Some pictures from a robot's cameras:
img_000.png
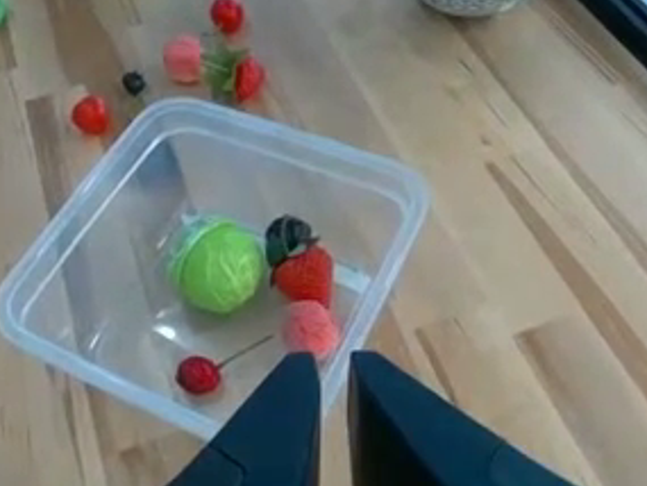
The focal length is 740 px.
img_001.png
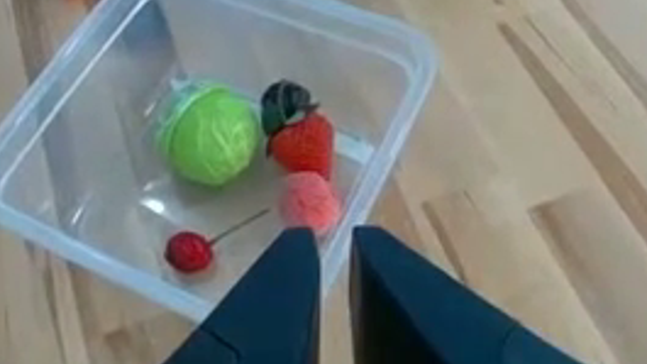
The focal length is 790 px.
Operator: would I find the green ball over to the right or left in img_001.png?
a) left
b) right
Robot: a)
